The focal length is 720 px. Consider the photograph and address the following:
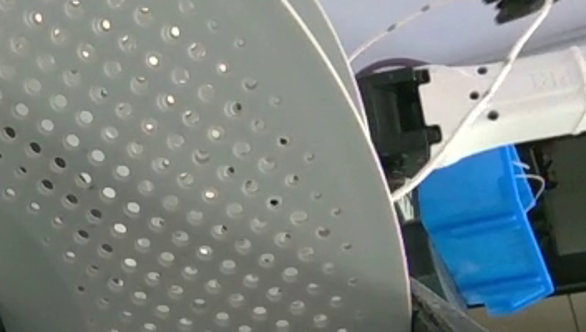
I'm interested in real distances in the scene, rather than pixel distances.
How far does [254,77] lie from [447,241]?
2.953 feet

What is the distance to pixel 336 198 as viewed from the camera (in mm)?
111

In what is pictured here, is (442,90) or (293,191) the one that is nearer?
(293,191)

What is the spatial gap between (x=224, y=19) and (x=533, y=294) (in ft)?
3.314

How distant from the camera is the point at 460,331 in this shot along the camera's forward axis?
113 mm

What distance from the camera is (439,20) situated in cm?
89.1

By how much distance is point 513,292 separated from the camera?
1.030m

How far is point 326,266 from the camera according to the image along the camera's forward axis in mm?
115

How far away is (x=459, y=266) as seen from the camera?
3.298 feet

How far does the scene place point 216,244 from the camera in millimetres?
113

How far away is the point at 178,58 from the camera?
0.102 metres

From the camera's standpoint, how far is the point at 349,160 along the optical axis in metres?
0.109

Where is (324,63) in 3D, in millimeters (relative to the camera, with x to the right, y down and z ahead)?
(4, -14, 103)

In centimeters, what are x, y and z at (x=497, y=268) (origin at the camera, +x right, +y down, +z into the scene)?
(27.1, 13.9, 100.2)

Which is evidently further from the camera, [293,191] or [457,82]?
[457,82]

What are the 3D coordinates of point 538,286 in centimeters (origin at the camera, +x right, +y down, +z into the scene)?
(33.1, 16.6, 101.8)

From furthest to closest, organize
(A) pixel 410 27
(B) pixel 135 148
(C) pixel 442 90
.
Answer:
(A) pixel 410 27, (C) pixel 442 90, (B) pixel 135 148

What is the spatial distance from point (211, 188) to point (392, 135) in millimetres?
438

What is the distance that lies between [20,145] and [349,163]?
5.0cm

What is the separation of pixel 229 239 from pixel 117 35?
0.118 feet

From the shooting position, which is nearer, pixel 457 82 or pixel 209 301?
pixel 209 301

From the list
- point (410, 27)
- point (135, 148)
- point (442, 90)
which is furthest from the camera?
point (410, 27)

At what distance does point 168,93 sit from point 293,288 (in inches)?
1.47
